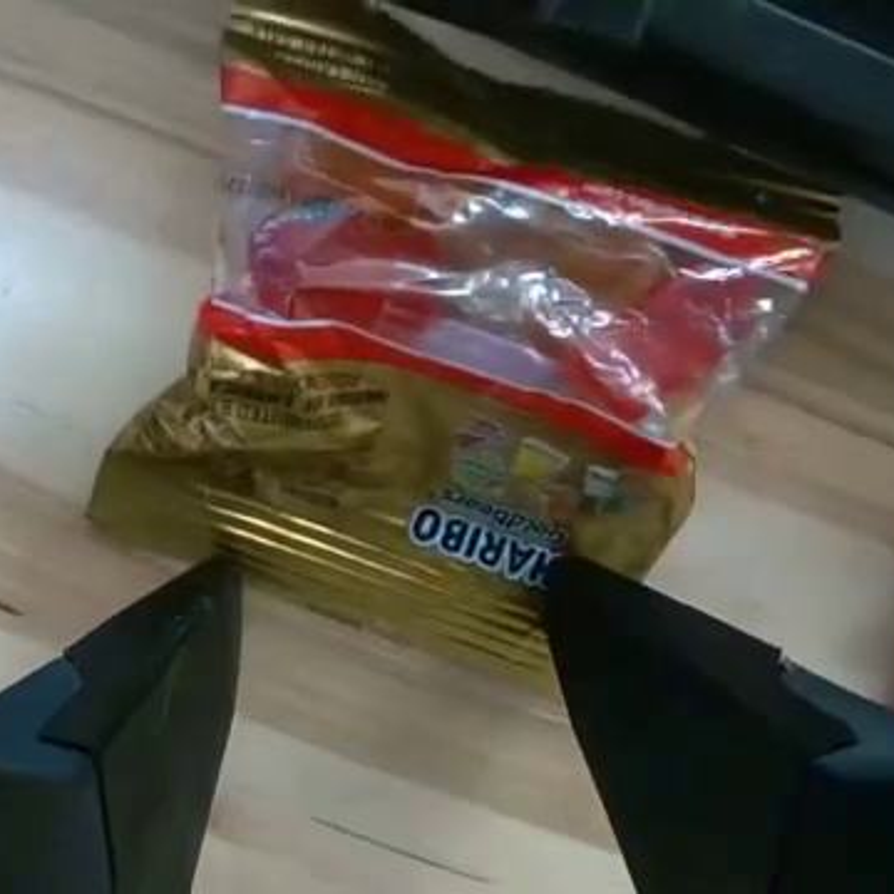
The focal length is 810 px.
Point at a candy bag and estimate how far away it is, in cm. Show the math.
Position in the image: (468, 348)
Endpoints: (349, 621), (548, 91)
Span in the image = sqrt((548 - 349)**2 + (621 - 91)**2) = 566 px
Physical span ~ 6.5 cm
Depth = focal length * physical span / span in the image = 810 * 6.5 / 566 = 9.3 cm
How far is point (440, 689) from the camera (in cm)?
10.2
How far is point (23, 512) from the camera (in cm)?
9.8
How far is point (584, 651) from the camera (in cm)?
9.3
